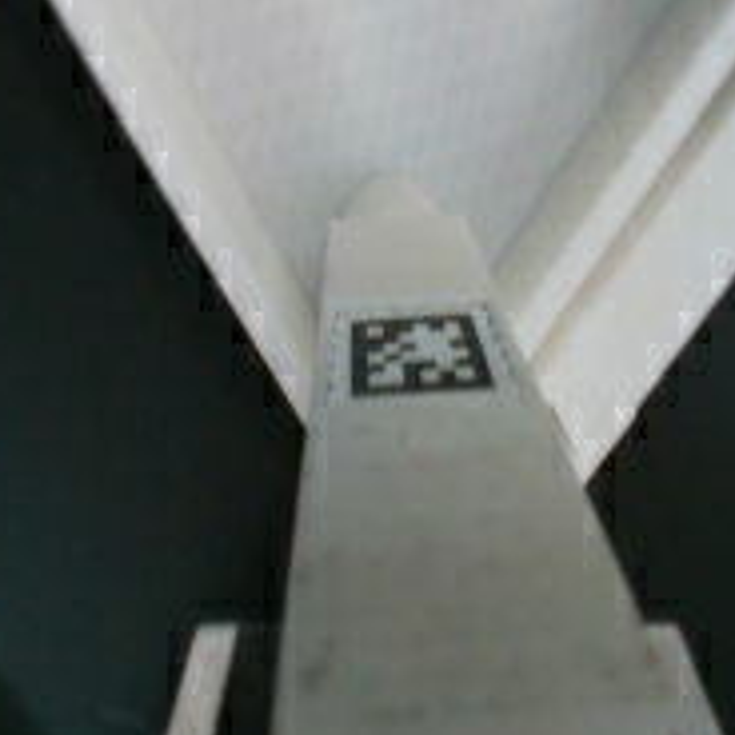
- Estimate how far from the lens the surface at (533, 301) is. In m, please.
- approx. 0.151 m
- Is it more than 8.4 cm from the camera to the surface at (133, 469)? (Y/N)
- Y
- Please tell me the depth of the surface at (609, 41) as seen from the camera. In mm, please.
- approx. 165 mm
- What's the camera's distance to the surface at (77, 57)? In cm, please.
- approx. 16.1 cm
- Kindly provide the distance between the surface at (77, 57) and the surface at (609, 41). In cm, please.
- approx. 13.7 cm
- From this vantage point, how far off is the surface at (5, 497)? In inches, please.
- approx. 7.2 in
